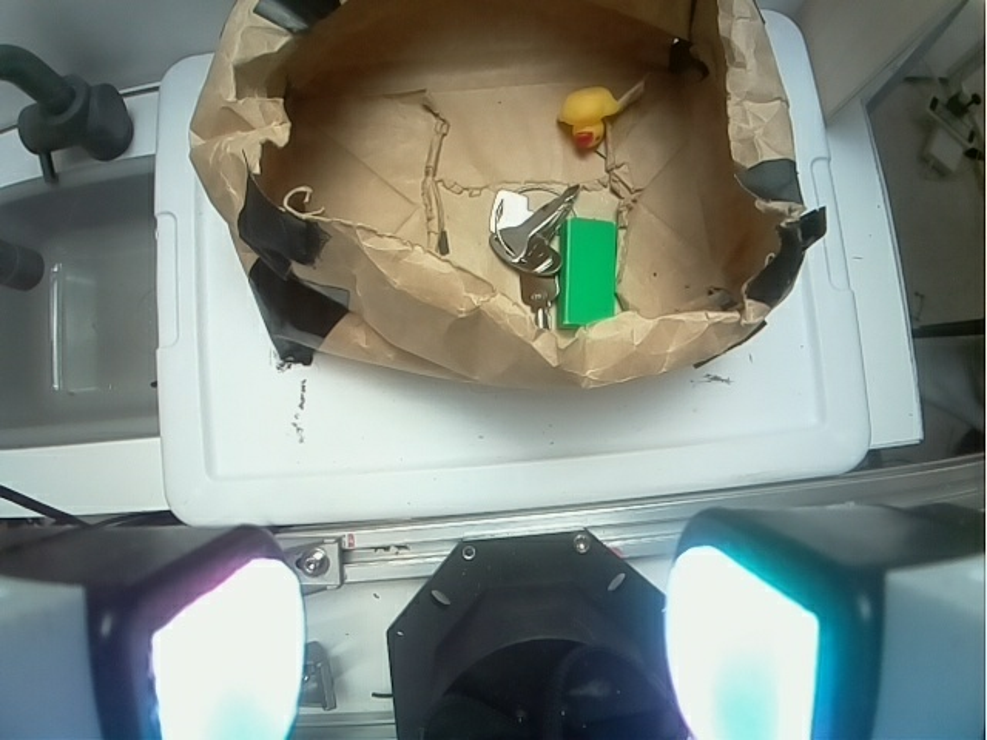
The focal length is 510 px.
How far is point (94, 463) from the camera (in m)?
0.30
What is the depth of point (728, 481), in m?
0.28
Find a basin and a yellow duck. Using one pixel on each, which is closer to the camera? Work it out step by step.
Basin: at (102, 316), depth ≈ 31.7 cm
Yellow duck: at (585, 113), depth ≈ 28.1 cm
Comparison: 28.1 < 31.7
Closer: yellow duck
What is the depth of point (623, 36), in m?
0.29
